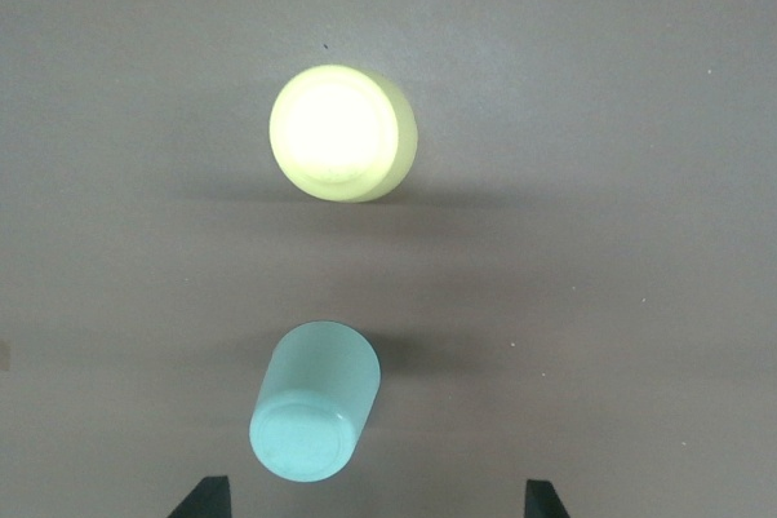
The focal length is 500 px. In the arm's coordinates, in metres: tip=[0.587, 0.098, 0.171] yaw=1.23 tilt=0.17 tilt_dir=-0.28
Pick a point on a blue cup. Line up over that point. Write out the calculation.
Blue cup: pixel (323, 377)
Going straight down, the gripper lands at: (393, 323)
Offset right in the picture ≈ -0.038 m
Offset up in the picture ≈ -0.009 m
Picture right, in the arm's axes = (cos(yaw), sin(yaw)) = (cos(1.23), sin(1.23)) = (0.334, 0.942)
Picture up, in the arm's axes = (-sin(yaw), cos(yaw)) = (-0.942, 0.334)
Move = offset right * picture right + offset up * picture up = -0.038 * (0.334, 0.942) + (-0.009) * (-0.942, 0.334) = (-0.004, -0.039) m
Target = tip + move = (0.587, 0.098) + (-0.004, -0.039) = (0.583, 0.059) m
Length of the move = sqrt((-0.004)^2 + (-0.039)^2) = 0.039 m
Lined up to begin with (within 0.02 m)? 0.039 >= 0.02, so no
